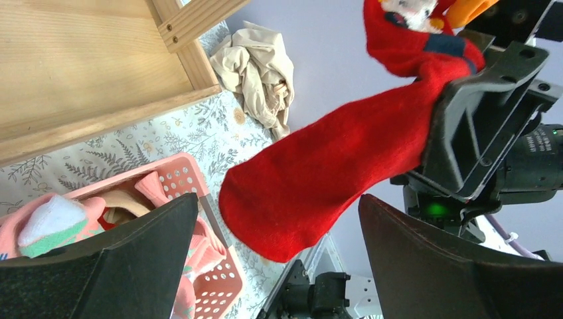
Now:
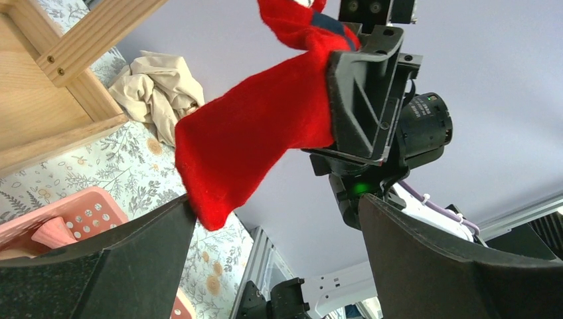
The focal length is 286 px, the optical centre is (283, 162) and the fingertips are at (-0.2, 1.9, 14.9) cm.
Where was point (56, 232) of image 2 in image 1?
[151, 186]
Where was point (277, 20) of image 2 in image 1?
[386, 51]
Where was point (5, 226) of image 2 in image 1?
[118, 177]
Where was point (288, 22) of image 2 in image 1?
[399, 52]
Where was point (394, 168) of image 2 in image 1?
[482, 201]
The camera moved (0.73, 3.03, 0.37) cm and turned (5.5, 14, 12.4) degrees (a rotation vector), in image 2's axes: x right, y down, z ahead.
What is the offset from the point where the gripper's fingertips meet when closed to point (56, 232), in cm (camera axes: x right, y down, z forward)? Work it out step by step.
Match in image 1: (151, 186)
Lens distortion: small
Without the rotation = (151, 186) rotated by (-5.5, -14, -12.4) degrees = (64, 262)
Parallax in y = 262 − 232 = 30 px
Pixels from centre = 262 − 162 = 100 px
Depth = (focal length × move down − pixels from centre × move ahead) ÷ parallax = (286 × 3.03 − 100 × 0.37) ÷ 30 = (866.58 − 37) ÷ 30 = 829.58 ÷ 30 = 27.7 cm
Right of the camera ≈ -22.3 cm
Down from the camera ≈ 6.9 cm
Offset = (right, down, depth) − fingertips = (-22.3, 6.9, 27.7) − (-0.2, 1.9, 14.9) = (-22.1, 5.0, 12.8) cm
Would closing now pinch that exact spot? no
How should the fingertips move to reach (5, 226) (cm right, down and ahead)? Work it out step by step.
Match in image 1: (118, 177)
Lens distortion: small
Without the rotation = (118, 177) rotated by (-5.5, -14, -12.4) degrees = (16, 262)
Parallax in y = 262 − 226 = 36 px
Pixels from centre = 262 − 162 = 100 px
Depth = (focal length × move down − pixels from centre × move ahead) ÷ parallax = (286 × 3.03 − 100 × 0.37) ÷ 36 = (866.58 − 37) ÷ 36 = 829.58 ÷ 36 = 23.0 cm
Right of the camera ≈ -22.6 cm
Down from the camera ≈ 5.2 cm
Offset = (right, down, depth) − fingertips = (-22.6, 5.2, 23.0) − (-0.2, 1.9, 14.9) = (-22.4, 3.3, 8.1) cm
Would closing now pinch that exact spot? no
